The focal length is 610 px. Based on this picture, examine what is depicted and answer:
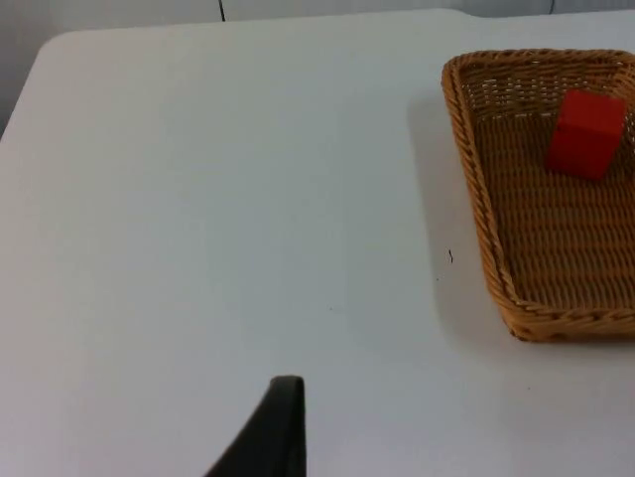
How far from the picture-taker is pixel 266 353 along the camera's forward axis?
18.05 inches

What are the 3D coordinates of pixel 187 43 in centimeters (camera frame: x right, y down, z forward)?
(-16.1, -24.8, 73.6)

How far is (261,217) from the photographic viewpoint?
547 millimetres

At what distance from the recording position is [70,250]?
1.752 feet

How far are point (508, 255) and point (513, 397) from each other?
0.119m

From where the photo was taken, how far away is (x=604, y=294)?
0.463 meters

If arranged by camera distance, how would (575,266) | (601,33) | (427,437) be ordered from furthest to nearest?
(601,33) > (575,266) > (427,437)

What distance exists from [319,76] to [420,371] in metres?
0.375

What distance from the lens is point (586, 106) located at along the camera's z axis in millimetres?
511

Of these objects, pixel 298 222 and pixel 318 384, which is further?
pixel 298 222

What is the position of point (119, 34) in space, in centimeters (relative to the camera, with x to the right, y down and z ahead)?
(-24.9, -26.5, 75.6)

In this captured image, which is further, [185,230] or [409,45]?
[409,45]

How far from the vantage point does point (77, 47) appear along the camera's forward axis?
744 millimetres

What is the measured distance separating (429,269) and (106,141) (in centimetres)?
35.7

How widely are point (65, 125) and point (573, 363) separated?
539mm

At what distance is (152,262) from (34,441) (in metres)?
0.164

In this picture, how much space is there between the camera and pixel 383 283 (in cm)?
49.3

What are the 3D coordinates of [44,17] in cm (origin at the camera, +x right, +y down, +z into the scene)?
(-33.6, -28.1, 74.3)

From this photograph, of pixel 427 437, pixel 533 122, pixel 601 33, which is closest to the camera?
pixel 427 437

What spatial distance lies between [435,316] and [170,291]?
21.5cm

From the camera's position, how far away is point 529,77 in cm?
57.9

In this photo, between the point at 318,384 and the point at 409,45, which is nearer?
the point at 318,384

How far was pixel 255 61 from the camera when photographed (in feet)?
2.312
